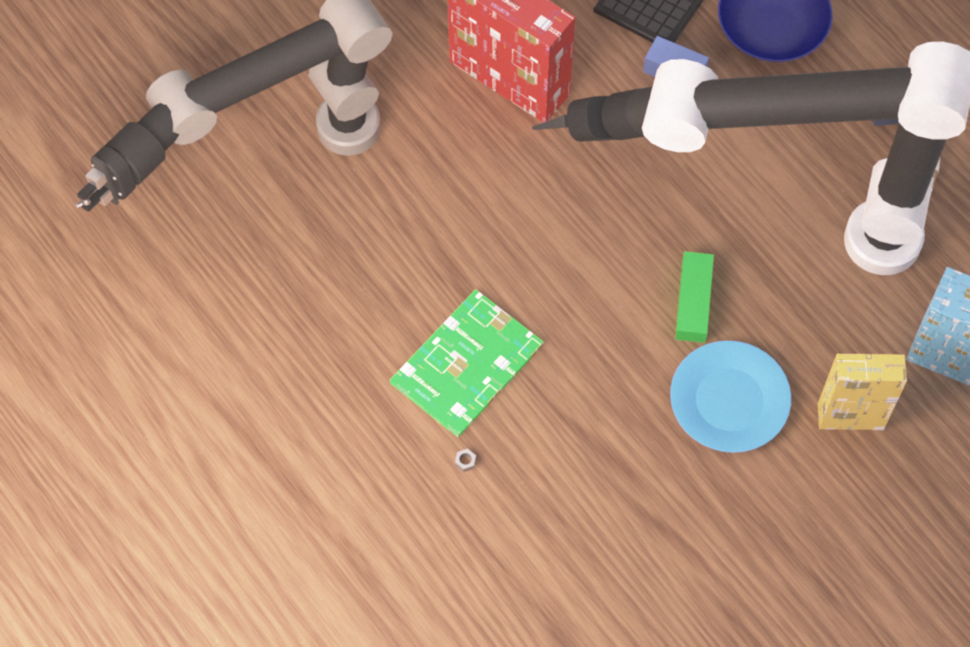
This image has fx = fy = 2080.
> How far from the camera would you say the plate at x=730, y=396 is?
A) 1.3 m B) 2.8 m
B)
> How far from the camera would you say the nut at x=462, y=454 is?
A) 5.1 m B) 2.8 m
B)
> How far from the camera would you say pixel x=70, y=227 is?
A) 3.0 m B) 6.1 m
A)
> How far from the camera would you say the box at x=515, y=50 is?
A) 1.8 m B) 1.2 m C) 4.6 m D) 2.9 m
D)
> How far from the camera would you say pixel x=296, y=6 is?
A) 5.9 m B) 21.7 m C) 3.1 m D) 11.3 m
C)
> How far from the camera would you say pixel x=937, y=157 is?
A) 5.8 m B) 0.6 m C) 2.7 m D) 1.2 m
C)
